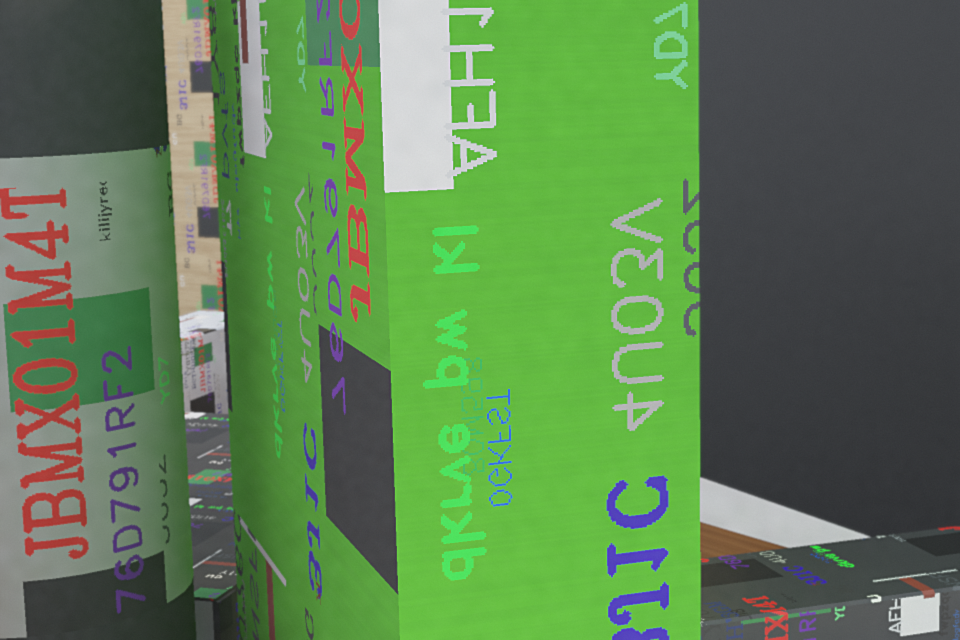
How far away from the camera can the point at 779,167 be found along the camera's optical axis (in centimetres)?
100.9

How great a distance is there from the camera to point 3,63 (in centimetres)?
37.2

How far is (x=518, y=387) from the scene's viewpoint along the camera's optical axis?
29.7cm

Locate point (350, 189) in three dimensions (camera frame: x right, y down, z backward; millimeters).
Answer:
(-23, -23, -306)

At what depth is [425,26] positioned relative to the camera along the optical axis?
0.282 metres

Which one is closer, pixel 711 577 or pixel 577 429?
pixel 577 429

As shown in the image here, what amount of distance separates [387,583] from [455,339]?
0.046 meters

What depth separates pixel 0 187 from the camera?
37.5 centimetres

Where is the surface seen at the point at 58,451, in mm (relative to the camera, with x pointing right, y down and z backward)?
(-96, 30, -388)

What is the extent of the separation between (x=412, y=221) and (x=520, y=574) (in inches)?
2.62

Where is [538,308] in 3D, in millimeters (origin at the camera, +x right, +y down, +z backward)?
(10, -2, -296)

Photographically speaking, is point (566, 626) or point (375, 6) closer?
point (375, 6)

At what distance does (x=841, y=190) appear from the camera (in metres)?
0.963

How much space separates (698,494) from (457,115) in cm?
8.3

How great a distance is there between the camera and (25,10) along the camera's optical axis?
1.219ft

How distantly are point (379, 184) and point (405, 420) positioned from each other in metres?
0.040

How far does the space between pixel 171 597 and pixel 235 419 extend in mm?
51

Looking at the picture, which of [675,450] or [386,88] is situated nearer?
[386,88]

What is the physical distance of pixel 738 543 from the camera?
0.586 m

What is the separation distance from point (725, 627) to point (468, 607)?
112mm

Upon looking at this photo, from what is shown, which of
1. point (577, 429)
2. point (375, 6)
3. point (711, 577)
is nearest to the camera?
point (375, 6)

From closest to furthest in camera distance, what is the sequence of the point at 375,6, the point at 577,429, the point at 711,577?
1. the point at 375,6
2. the point at 577,429
3. the point at 711,577

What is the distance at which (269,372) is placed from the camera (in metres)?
0.393
